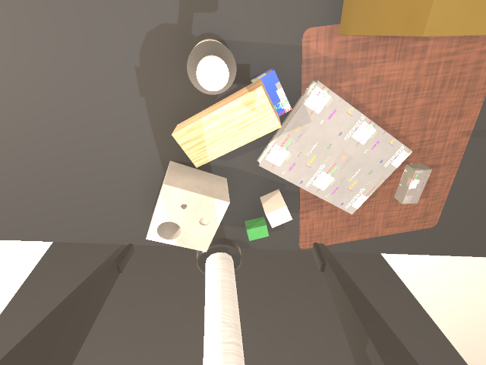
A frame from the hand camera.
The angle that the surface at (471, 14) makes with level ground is 0°.
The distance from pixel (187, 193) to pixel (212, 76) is 0.173 m.
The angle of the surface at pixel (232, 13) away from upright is 90°.
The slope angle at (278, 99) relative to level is 0°.
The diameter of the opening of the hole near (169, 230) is 0.036 m.
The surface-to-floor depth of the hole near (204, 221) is 0.003 m.
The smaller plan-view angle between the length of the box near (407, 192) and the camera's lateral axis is 89°.
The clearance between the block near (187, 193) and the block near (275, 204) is 0.072 m.
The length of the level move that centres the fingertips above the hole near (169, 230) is 0.182 m.
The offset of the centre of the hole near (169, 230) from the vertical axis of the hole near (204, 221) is 0.056 m.
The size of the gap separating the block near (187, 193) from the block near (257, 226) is 0.067 m.
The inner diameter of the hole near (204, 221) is 0.016 m.
